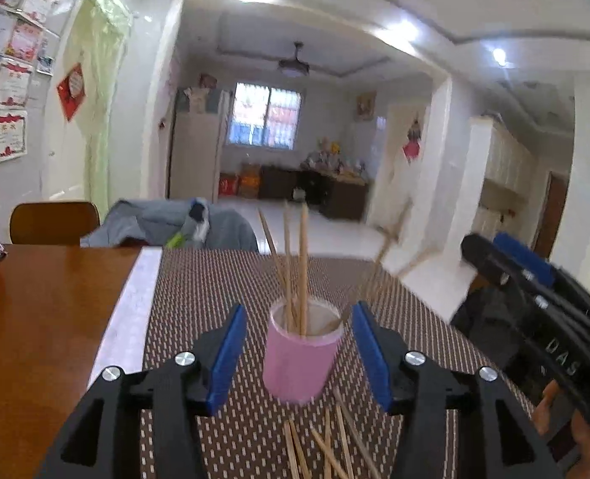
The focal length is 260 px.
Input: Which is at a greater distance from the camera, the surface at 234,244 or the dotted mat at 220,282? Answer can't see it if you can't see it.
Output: the surface at 234,244
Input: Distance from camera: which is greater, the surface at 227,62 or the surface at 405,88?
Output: the surface at 227,62
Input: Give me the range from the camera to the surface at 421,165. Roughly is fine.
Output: 10 feet
